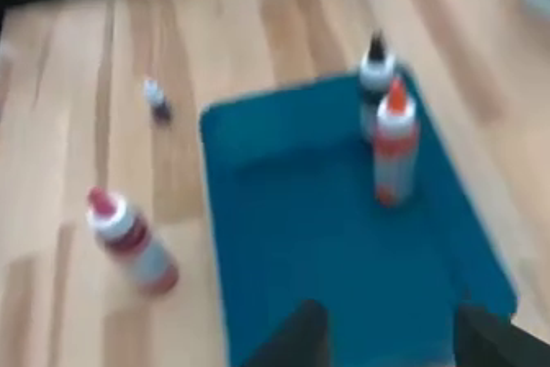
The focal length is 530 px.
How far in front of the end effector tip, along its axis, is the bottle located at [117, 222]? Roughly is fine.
~24 centimetres
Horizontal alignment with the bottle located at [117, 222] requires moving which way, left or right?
left
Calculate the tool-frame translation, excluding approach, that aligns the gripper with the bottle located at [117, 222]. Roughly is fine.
left 16 centimetres, then down 7 centimetres
